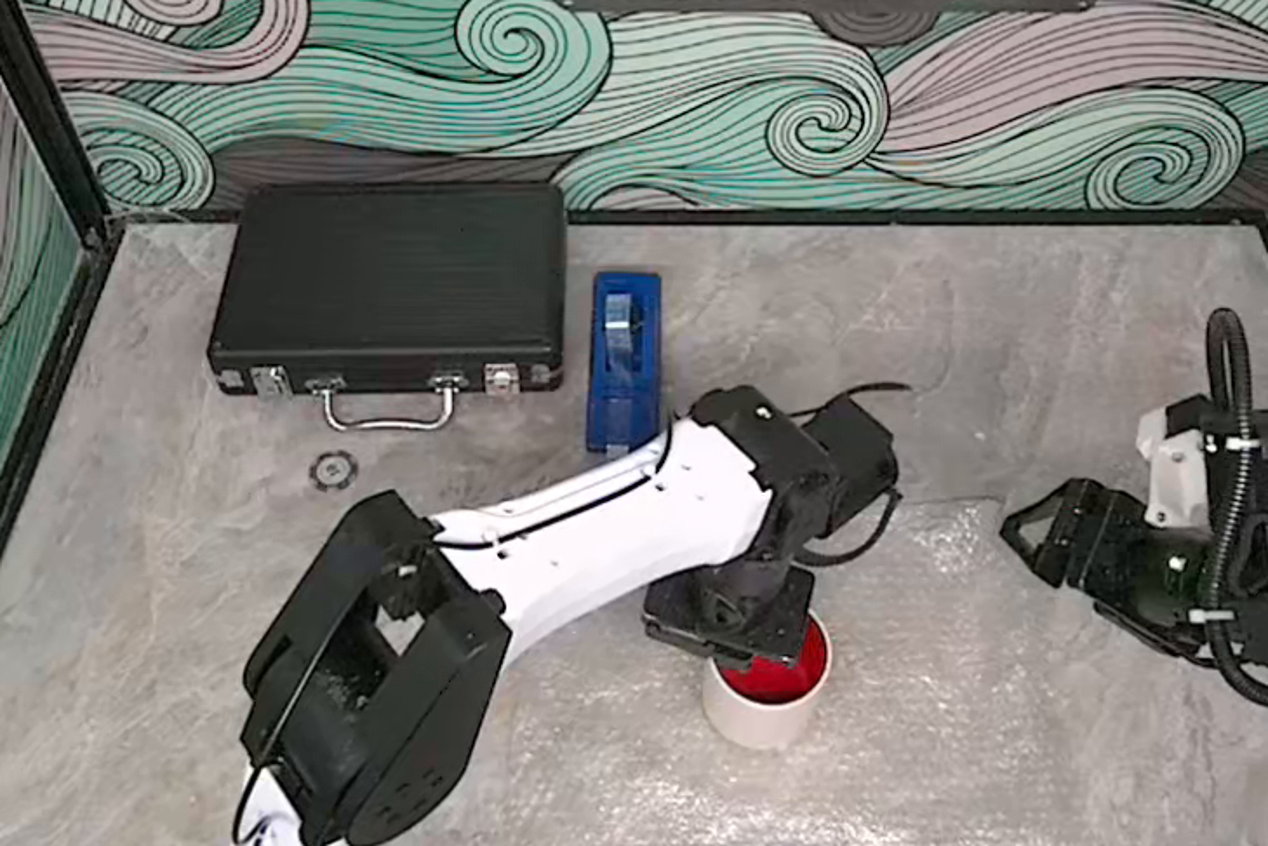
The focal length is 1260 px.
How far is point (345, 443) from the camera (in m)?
1.072
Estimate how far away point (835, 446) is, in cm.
73.9
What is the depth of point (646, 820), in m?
0.863
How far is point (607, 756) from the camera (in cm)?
88.9
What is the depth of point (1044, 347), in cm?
114.1
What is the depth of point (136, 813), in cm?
87.0
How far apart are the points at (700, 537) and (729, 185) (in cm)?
68.0
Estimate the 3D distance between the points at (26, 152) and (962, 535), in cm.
89.7
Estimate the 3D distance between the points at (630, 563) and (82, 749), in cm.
53.2
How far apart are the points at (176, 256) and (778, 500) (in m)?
0.777
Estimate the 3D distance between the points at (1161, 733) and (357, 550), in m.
0.652
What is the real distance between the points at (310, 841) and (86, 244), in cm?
89.8
